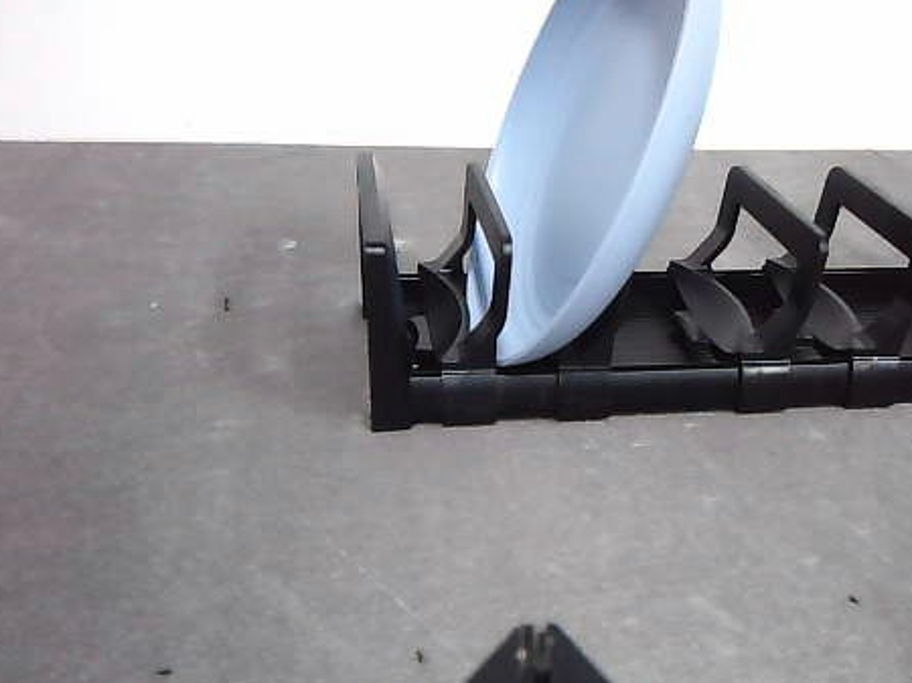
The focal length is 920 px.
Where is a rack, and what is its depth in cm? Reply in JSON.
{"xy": [793, 331], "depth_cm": 40.8}
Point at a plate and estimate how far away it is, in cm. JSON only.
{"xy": [609, 102], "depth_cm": 41.2}
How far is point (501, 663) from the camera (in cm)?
11.5
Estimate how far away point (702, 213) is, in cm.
62.9
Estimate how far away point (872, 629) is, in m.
0.304
